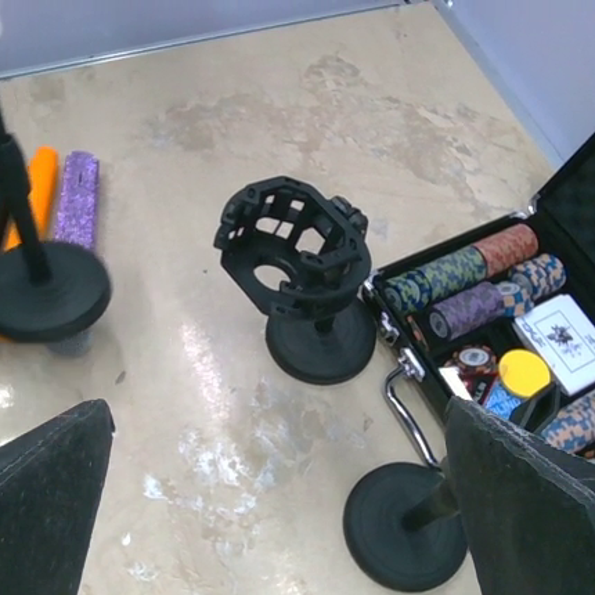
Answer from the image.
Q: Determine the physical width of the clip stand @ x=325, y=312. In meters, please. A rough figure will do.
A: 0.09
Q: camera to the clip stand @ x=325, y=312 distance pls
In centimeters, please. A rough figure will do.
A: 41
